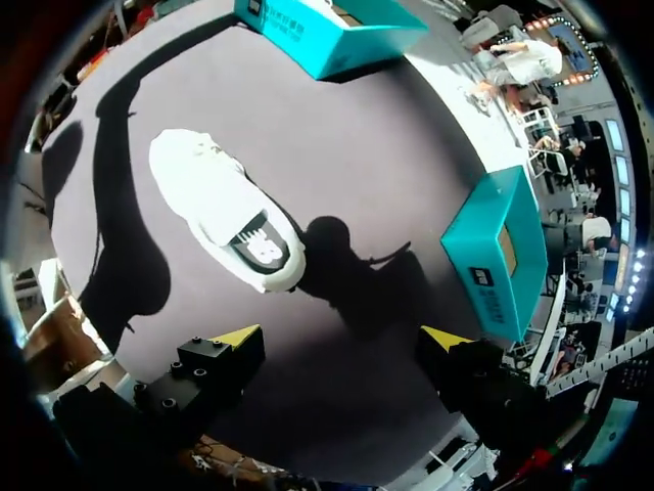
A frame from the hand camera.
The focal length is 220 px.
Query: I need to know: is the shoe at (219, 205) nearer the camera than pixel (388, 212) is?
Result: yep
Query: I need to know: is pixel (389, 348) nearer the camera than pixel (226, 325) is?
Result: nope
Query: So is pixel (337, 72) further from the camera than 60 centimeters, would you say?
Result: nope
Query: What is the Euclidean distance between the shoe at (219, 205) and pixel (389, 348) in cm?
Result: 37.9 centimeters
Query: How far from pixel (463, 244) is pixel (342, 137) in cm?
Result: 30.4 centimeters
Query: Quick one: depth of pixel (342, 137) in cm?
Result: 34.1 centimeters
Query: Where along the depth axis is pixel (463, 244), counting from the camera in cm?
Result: 37.7 centimeters
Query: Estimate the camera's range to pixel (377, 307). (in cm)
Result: 37.4 centimeters
